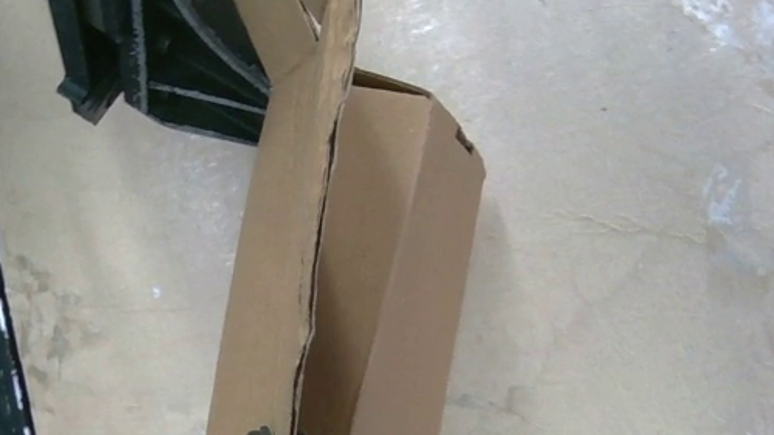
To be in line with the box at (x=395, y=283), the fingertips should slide 3.3 cm to the right.
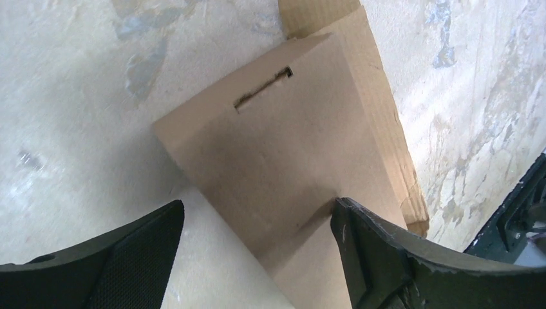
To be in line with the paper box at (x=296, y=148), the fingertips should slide 1.7 cm to the right.
